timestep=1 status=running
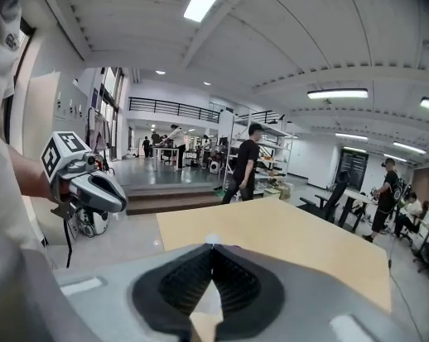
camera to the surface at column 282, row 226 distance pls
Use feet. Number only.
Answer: 2.1
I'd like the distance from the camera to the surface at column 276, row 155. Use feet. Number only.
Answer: 12.6
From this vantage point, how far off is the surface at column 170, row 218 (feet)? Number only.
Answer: 2.0
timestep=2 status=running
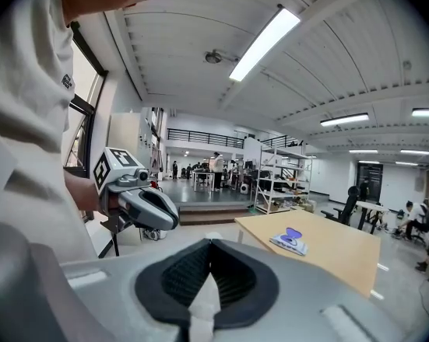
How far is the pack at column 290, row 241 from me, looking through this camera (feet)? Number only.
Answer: 1.8
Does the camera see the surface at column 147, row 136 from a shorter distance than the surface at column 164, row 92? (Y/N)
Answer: Y
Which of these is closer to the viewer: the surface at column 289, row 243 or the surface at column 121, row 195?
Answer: surface at column 121, row 195
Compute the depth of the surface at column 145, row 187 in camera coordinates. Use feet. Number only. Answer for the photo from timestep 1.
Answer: 8.1
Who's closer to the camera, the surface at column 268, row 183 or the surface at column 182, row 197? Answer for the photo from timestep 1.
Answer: surface at column 182, row 197
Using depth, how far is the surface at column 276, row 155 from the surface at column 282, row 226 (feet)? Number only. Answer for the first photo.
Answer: 12.1
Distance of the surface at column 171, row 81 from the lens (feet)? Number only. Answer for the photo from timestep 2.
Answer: 6.8
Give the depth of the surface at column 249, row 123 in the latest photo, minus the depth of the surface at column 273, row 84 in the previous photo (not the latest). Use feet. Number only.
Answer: 2.9
